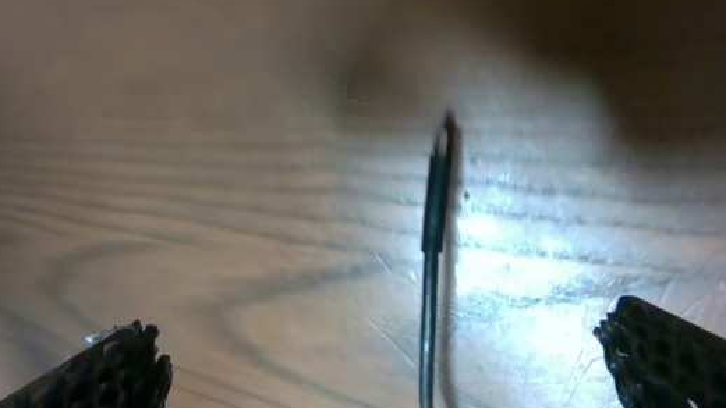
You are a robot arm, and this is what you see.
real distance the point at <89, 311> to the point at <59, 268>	0.027m
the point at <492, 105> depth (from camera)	0.121m
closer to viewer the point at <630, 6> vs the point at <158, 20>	The point at <630, 6>
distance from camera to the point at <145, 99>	0.168m
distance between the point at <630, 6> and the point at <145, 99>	0.158m
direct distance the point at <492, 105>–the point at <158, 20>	0.115m
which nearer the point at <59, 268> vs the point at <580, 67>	The point at <580, 67>
